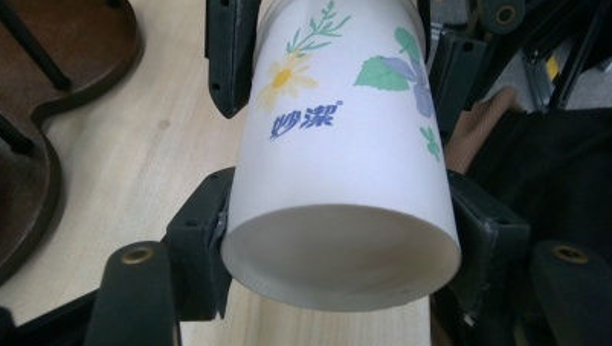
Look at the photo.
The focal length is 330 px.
**Tell me the distance from the camera to the spot at column 399, row 319. Use m. No need to be exact.**
0.16

**Are the camera and the spot at column 142, row 66 more than 0.4 m apart? Return a boolean.**
false

**depth check: the spot at column 368, row 101 vs the spot at column 244, row 288, which is farther**
spot at column 244, row 288

**What's the range from the camera to the spot at column 231, row 299 (m)? No need to be exact.**
0.15

**Please report the distance between the lens and the spot at column 37, row 255. Use m. No need to be exact.**
0.14

**the depth at the spot at column 48, row 209 (m)? No need to be exact.**
0.14

